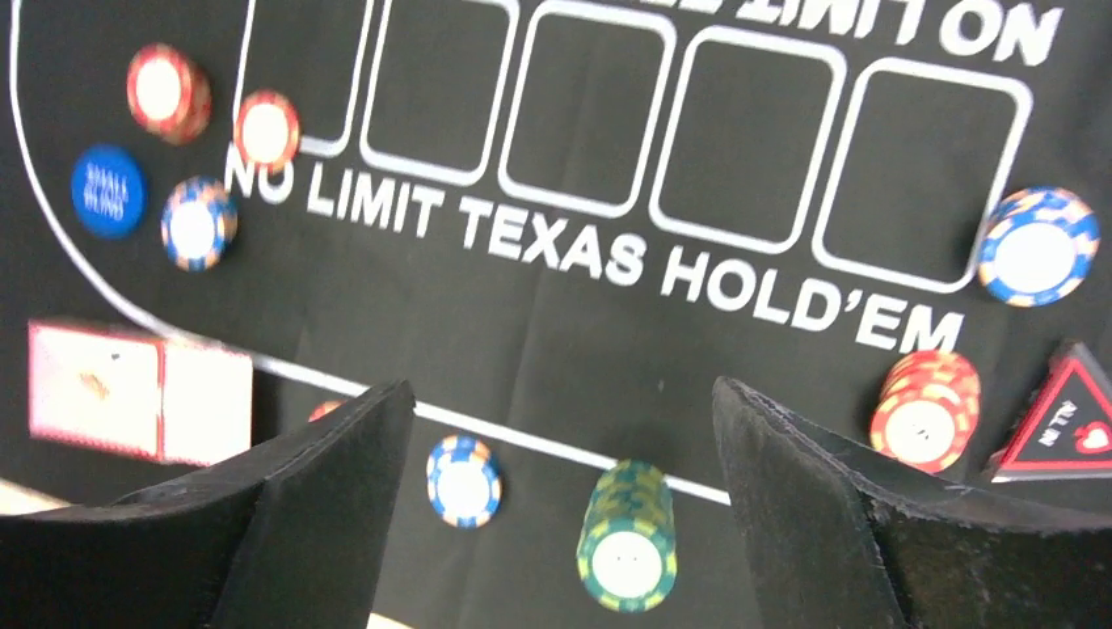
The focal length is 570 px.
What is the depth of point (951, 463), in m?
0.251
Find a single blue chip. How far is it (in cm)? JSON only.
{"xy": [463, 481], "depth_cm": 30.1}
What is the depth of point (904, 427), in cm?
25.3
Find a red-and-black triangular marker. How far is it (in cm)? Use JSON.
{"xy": [1068, 413], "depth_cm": 25.1}
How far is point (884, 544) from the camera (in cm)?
7.1
